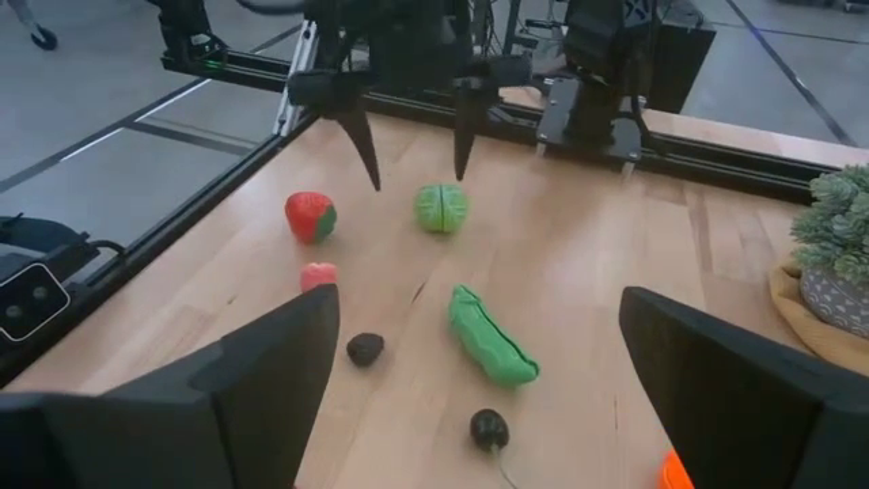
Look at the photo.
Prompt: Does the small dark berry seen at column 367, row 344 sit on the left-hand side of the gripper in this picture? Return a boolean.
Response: True

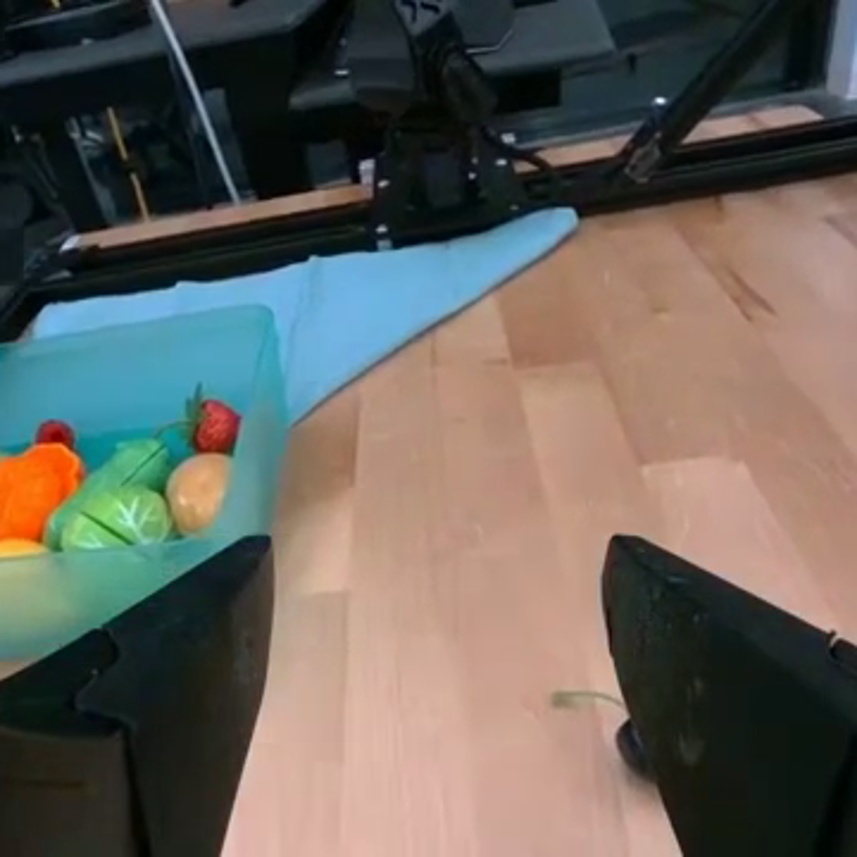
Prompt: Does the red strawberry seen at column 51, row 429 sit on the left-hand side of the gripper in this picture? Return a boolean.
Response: True

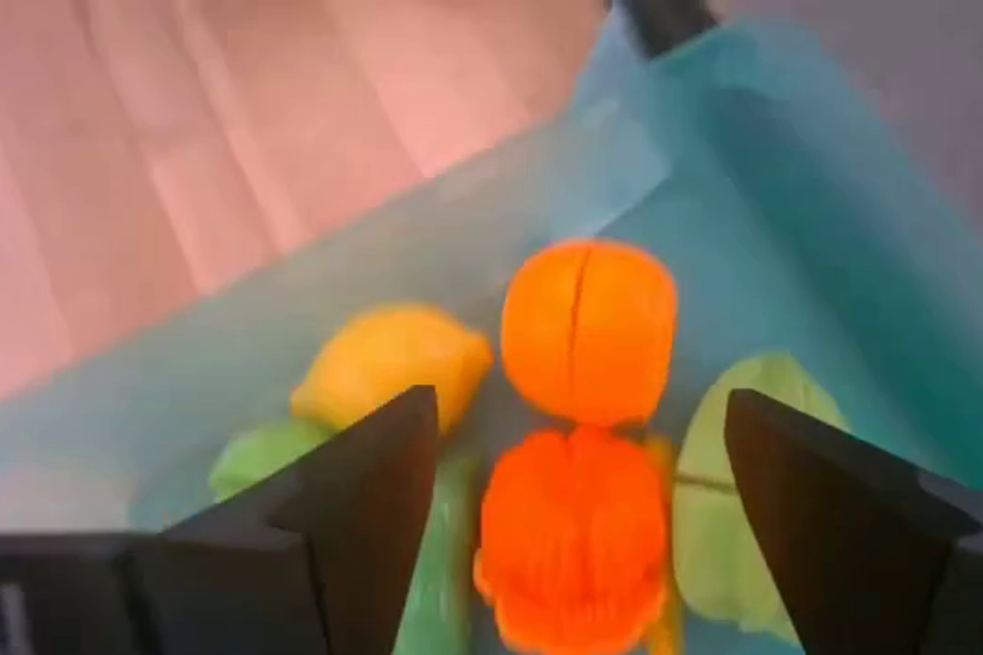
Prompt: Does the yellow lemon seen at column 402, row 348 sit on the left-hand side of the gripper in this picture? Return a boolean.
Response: True

